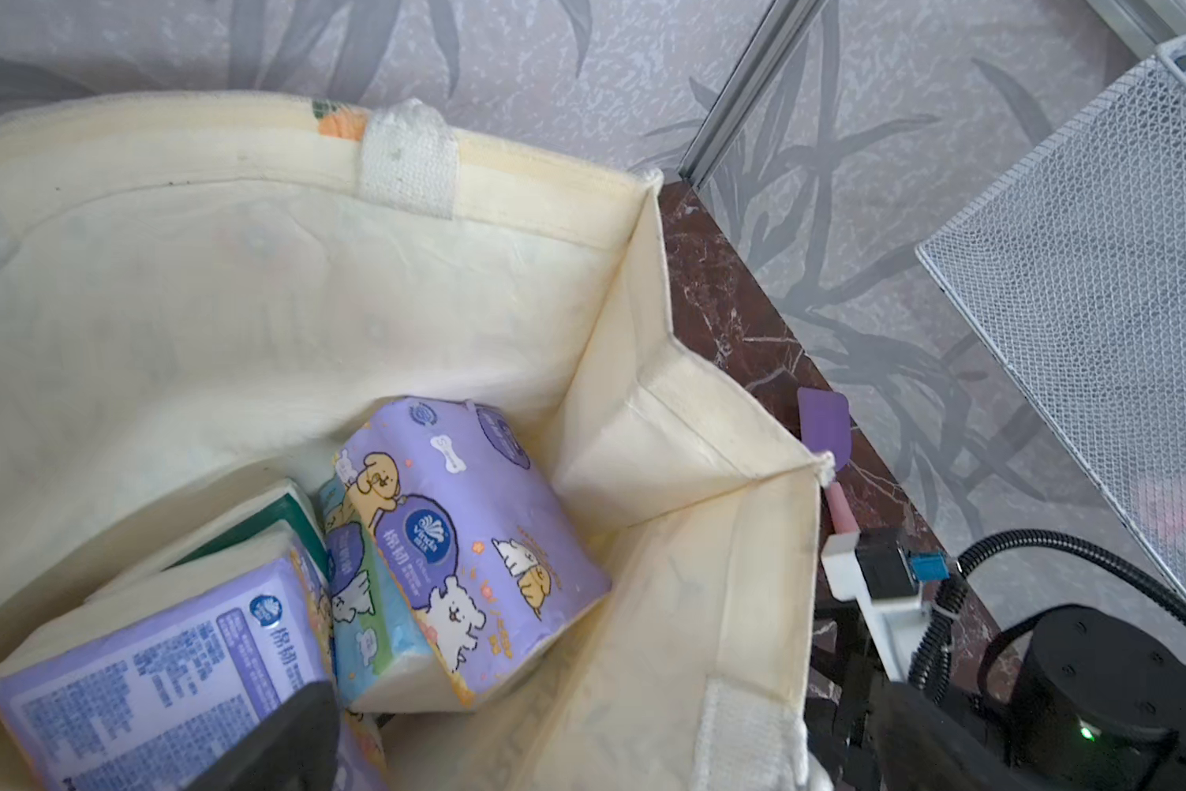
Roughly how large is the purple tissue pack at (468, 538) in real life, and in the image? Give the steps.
Real size ≈ 13.6 cm
Edge pixels: (384, 407), (540, 650)
Size in pixels = √((540 - 384)² + (650 - 407)²) = 289 px
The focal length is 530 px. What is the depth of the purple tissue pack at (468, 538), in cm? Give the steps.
Depth = focal length · real size / size in pixels = 530 · 13.6 / 289 = 24.9 cm
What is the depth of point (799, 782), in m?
0.162
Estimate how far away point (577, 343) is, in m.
0.266
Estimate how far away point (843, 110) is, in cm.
56.7
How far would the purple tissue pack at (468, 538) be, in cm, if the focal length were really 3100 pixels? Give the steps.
Depth = focal length · real size / size in pixels = 3100 · 13.6 / 289 = 145.9 cm
